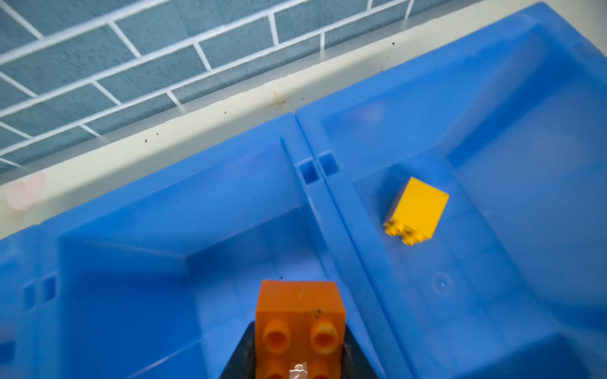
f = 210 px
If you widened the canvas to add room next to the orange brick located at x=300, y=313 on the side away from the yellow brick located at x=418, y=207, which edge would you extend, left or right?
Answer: Left
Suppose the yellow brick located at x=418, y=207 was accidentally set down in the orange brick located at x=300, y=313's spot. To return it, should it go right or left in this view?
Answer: Right
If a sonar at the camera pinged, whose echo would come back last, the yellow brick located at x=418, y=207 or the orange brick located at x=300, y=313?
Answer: The yellow brick
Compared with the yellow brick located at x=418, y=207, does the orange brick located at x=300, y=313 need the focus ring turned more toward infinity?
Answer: No
